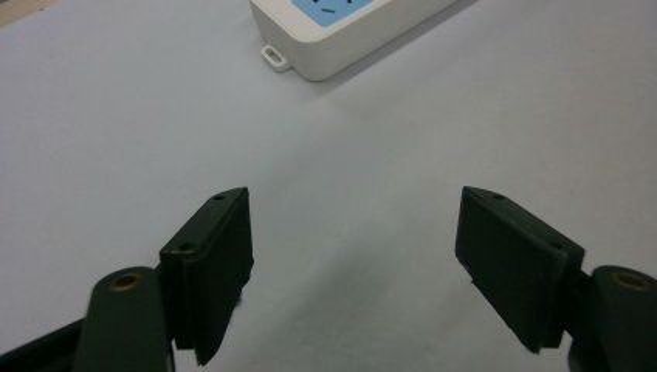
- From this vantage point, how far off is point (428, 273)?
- Somewhere near 13.9cm.
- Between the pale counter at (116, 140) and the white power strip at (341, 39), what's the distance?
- Approximately 14.0cm.
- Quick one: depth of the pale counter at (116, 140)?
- Roughly 19.3cm from the viewpoint.
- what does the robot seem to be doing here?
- The gripper is open and empty near a power strip, perhaps moving in to work with it, but the exact task isn't clear.
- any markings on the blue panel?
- It has small dark slots, like the holes of a power socket.
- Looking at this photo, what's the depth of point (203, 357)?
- Looks like 6.9cm.
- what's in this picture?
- A wrist camera view of two open dark gripper fingers over a pale surface, with part of a white power strip at the top edge.
